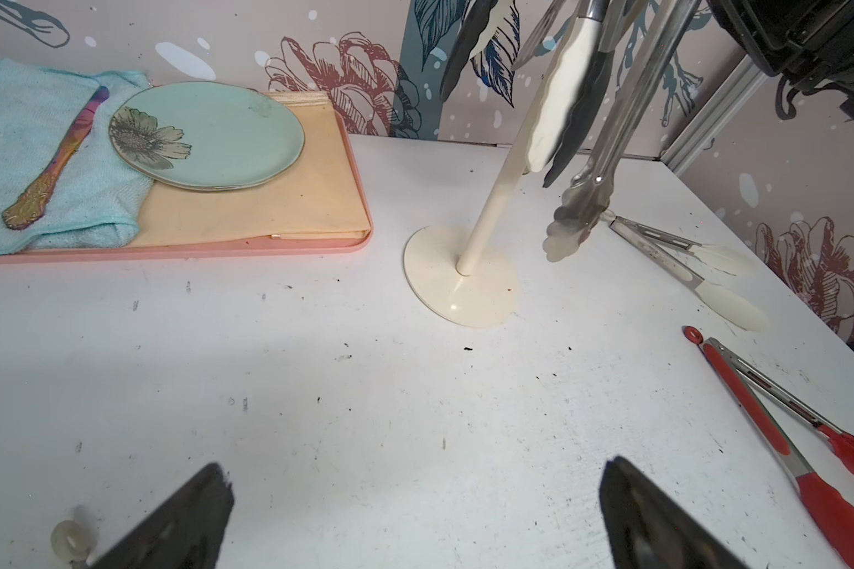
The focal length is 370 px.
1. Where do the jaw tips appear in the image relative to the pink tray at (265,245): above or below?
below
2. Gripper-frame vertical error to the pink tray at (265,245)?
down: 6.1 centimeters
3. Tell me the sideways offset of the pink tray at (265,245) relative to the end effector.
left: 14.2 centimeters
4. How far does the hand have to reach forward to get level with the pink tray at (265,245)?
27.7 centimeters
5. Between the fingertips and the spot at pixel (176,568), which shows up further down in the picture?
the spot at pixel (176,568)
